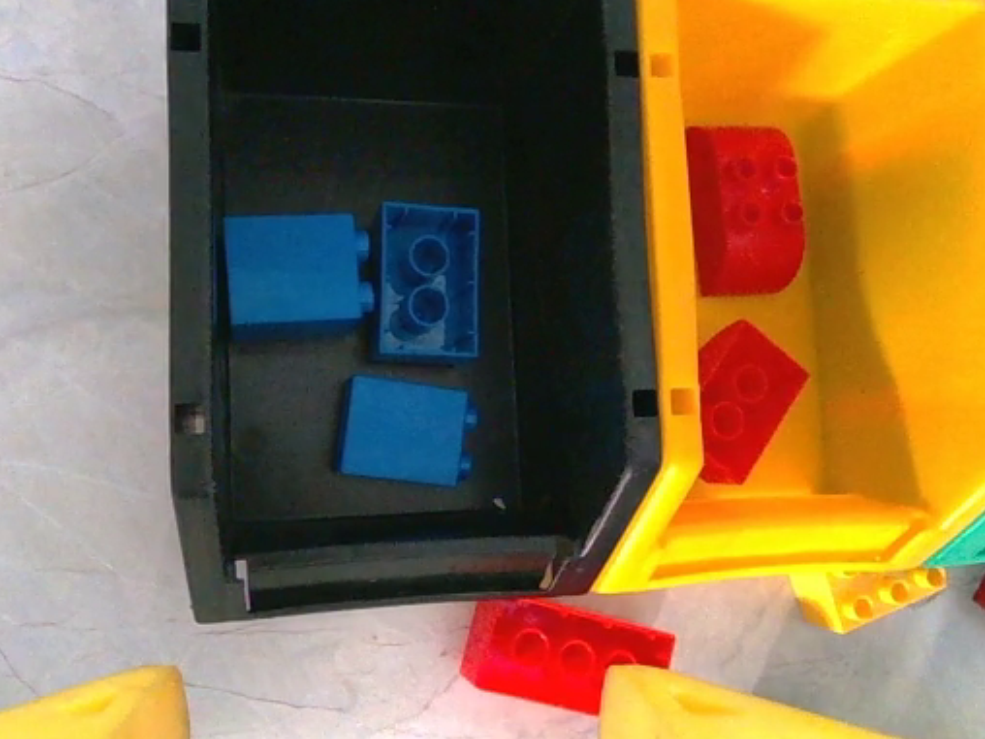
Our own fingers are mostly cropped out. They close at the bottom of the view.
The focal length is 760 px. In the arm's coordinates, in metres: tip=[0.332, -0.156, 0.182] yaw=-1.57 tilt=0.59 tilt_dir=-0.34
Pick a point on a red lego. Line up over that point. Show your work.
Red lego: at (565, 650)
Spot straight below the gripper: (296, 589)
Gap right in the image ≈ 0.088 m
Gap up in the image ≈ -0.024 m
Image right, in the arm's axes = (cos(yaw), sin(yaw)) = (cos(-1.57), sin(-1.57)) = (0.001, -1.000)
Image up, in the arm's axes = (-sin(yaw), cos(yaw)) = (1.000, 0.001)
Move = gap right × image right + gap up × image up = 0.088 × (0.001, -1.000) + (-0.024) × (1.000, 0.001) = (-0.024, -0.088) m
Target = tip + move = (0.332, -0.156) + (-0.024, -0.088) = (0.308, -0.244) m
Length of the move = √((-0.024)² + (-0.088)²) = 0.091 m
Lined up before the move (within 0.02 m)? 0.091 ≥ 0.02, so no
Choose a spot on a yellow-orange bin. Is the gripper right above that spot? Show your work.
Yellow-orange bin: at (923, 321)
Spot straight below the gripper: (296, 589)
Gap right in the image ≈ 0.199 m
Gap up in the image ≈ 0.080 m
Image right, in the arm's axes = (cos(yaw), sin(yaw)) = (cos(-1.57), sin(-1.57)) = (0.001, -1.000)
Image up, in the arm's axes = (-sin(yaw), cos(yaw)) = (1.000, 0.001)
Move = gap right × image right + gap up × image up = 0.199 × (0.001, -1.000) + 0.080 × (1.000, 0.001) = (0.080, -0.199) m
Target = tip + move = (0.332, -0.156) + (0.080, -0.199) = (0.412, -0.355) m
Length of the move = √(0.080² + (-0.199)²) = 0.214 m
Lined up (within 0.02 m)? 0.214 ≥ 0.02, so no
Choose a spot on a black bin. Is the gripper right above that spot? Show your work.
Black bin: at (216, 340)
Spot straight below the gripper: (296, 589)
Gap right in the image ≈ -0.023 m
Gap up in the image ≈ 0.065 m
Image right, in the arm's axes = (cos(yaw), sin(yaw)) = (cos(-1.57), sin(-1.57)) = (0.001, -1.000)
Image up, in the arm's axes = (-sin(yaw), cos(yaw)) = (1.000, 0.001)
Move = gap right × image right + gap up × image up = -0.023 × (0.001, -1.000) + 0.065 × (1.000, 0.001) = (0.065, 0.023) m
Target = tip + move = (0.332, -0.156) + (0.065, 0.023) = (0.397, -0.133) m
Length of the move = √(0.065² + 0.023²) = 0.069 m
Lined up (within 0.02 m)? 0.069 ≥ 0.02, so no
